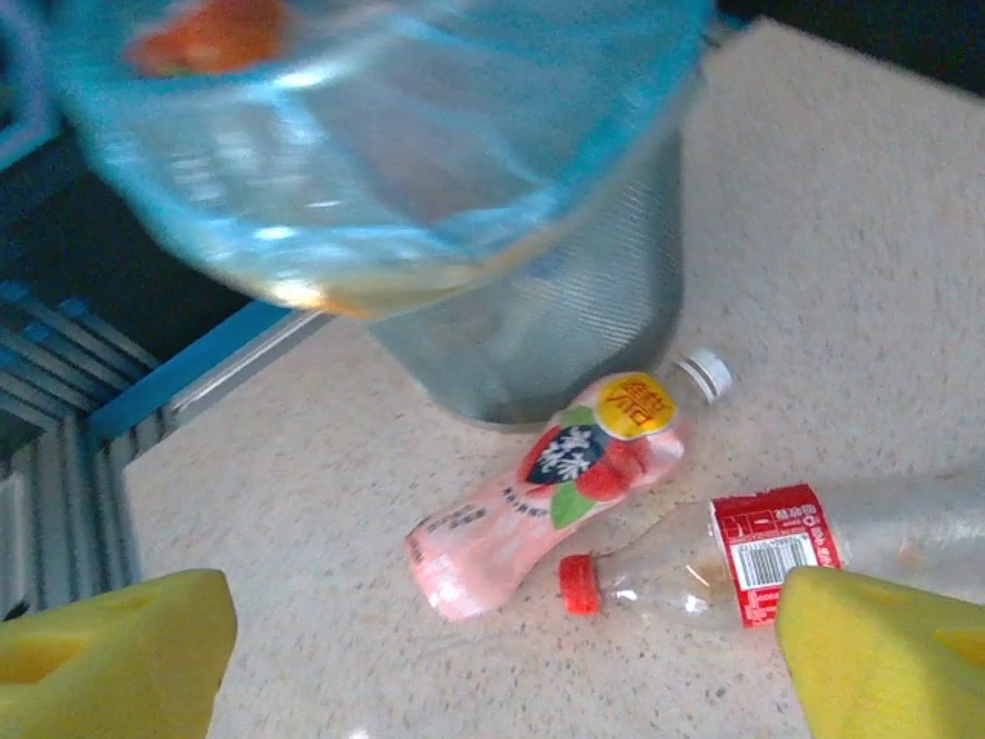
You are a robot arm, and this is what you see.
is the red-labelled bottle at [767, 558] on the gripper's right side
Write 1 for yes and 0 for no.
1

How far away does the red-labelled bottle at [767, 558] sit from the point where this was shot in inches? Tell me briefly.
Close to 10.5 inches.

